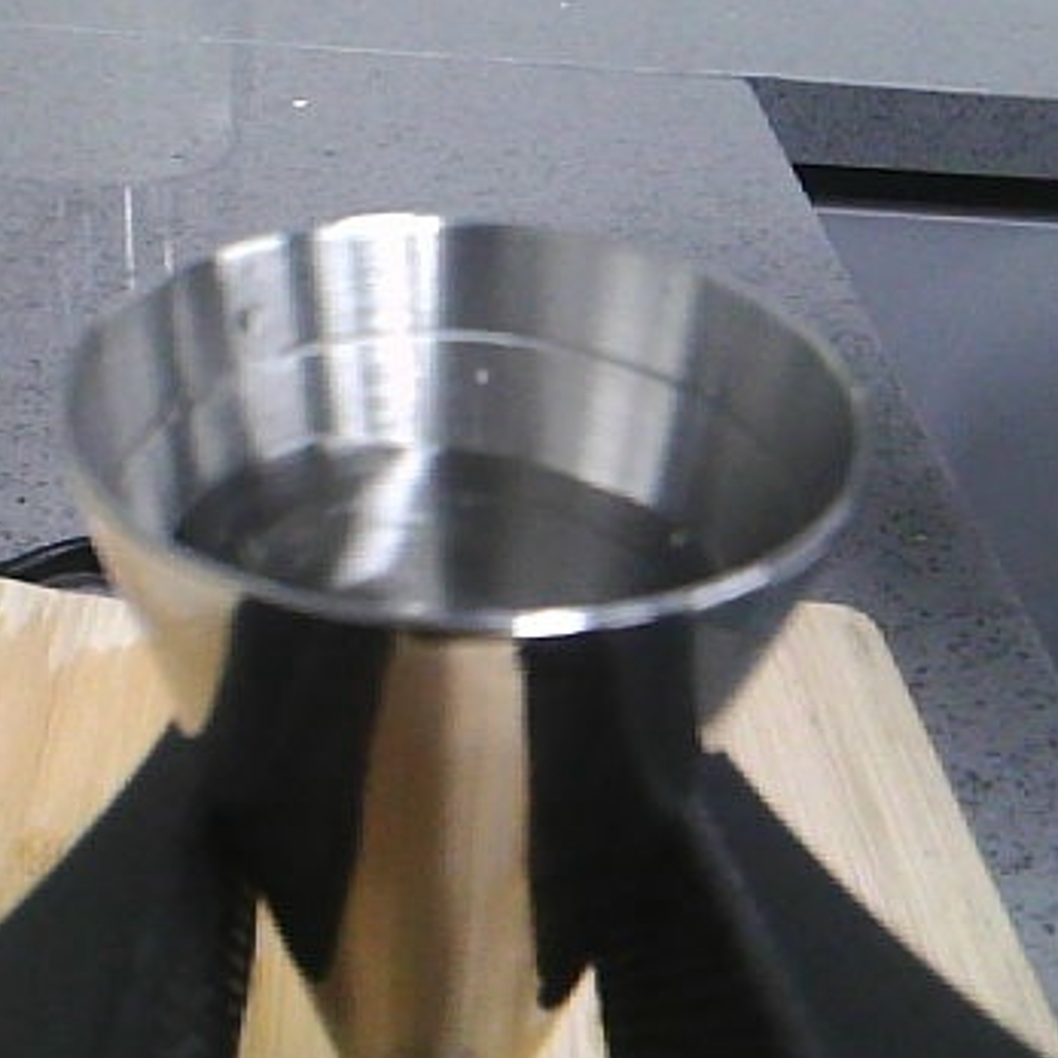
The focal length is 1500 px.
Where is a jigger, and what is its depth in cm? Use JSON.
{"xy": [461, 504], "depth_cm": 11.4}
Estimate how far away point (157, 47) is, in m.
0.647
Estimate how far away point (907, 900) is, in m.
0.246
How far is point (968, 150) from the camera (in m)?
0.691
